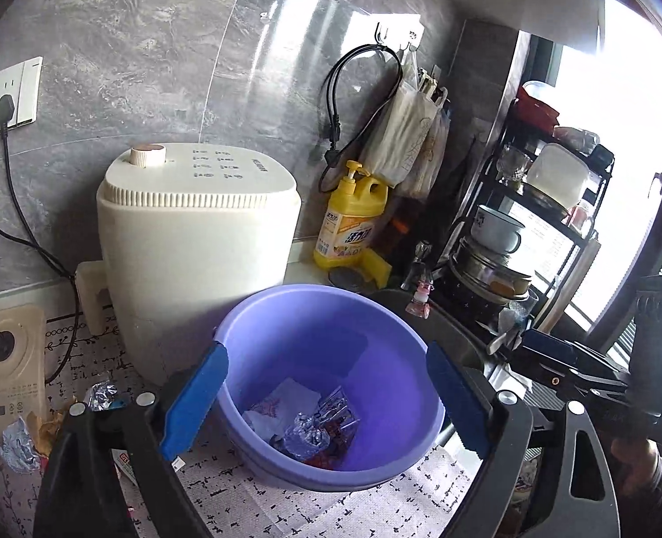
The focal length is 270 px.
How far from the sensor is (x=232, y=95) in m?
0.325

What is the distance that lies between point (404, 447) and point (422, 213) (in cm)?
60.4

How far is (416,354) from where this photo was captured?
249mm

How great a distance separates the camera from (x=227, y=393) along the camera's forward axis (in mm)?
153

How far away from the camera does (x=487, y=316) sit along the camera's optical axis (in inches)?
23.19

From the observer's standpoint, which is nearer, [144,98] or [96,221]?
[144,98]

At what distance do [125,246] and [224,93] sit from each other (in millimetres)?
281

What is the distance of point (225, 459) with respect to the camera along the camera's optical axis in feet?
0.771

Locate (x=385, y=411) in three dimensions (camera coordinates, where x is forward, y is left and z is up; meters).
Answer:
(0.257, -0.058, -0.151)

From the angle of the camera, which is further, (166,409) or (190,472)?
(190,472)

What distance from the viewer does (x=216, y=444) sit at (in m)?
0.246

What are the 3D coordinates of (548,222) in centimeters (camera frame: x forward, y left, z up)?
(44.7, -47.1, 10.1)

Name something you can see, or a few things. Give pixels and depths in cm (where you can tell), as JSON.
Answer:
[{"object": "purple bucket", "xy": [383, 455]}, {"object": "white cooker", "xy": [192, 250], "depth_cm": 18.9}, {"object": "small foil scrap", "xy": [14, 442]}]

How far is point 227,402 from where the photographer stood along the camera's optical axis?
14.8 cm

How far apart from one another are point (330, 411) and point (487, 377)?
0.370 meters

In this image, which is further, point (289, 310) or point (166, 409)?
point (289, 310)

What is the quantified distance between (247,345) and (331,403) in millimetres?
143

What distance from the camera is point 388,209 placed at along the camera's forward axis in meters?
0.678
